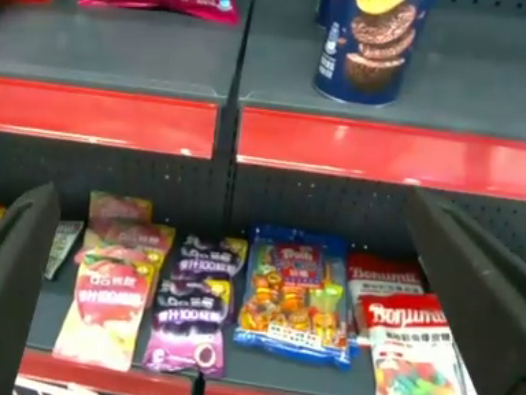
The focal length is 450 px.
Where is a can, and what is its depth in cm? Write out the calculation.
Pixel: (381, 8)
Opposite edges: (332, 14), (414, 42)
Apparent span = √((414 - 332)² + (42 - 14)²) = 87 px
Actual span ≈ 5.8 cm
Distance from the camera = focal length · actual span / apparent span = 450 · 5.8 / 87 = 30.0 cm
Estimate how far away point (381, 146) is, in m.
0.320
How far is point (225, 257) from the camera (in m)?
0.725
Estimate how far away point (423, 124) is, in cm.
31.5
